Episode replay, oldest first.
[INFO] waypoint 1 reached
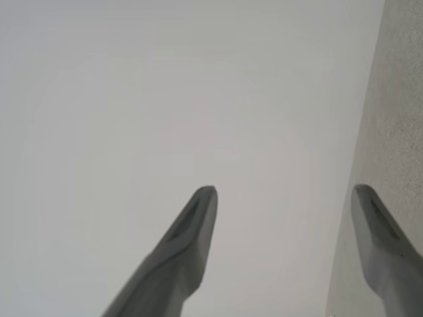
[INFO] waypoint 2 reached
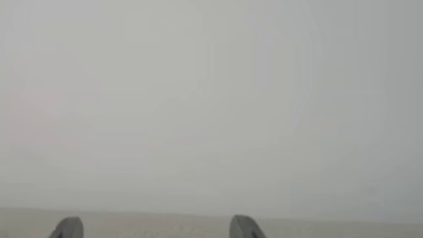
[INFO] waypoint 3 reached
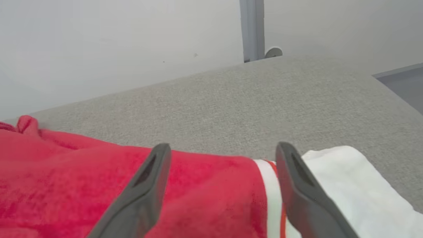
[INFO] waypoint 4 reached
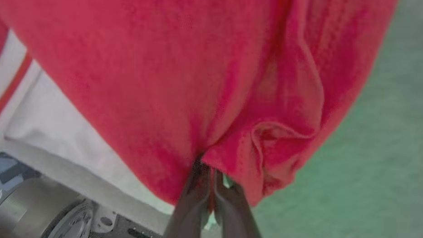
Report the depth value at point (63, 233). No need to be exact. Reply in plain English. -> From where the picture was taken, point (63, 233) is about 299mm away.
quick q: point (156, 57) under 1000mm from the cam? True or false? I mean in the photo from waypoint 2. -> true
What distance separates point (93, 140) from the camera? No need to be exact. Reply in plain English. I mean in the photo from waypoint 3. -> Relative to the camera, point (93, 140) sits at a depth of 260mm.
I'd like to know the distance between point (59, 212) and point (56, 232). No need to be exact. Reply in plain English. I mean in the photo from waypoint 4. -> Point (59, 212) and point (56, 232) are 26mm apart.
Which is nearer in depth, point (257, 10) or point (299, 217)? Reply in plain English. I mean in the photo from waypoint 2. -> Of point (257, 10) and point (299, 217), nearest the camera position is point (257, 10).
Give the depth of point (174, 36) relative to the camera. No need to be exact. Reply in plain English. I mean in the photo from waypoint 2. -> Point (174, 36) sits 435mm from the camera.
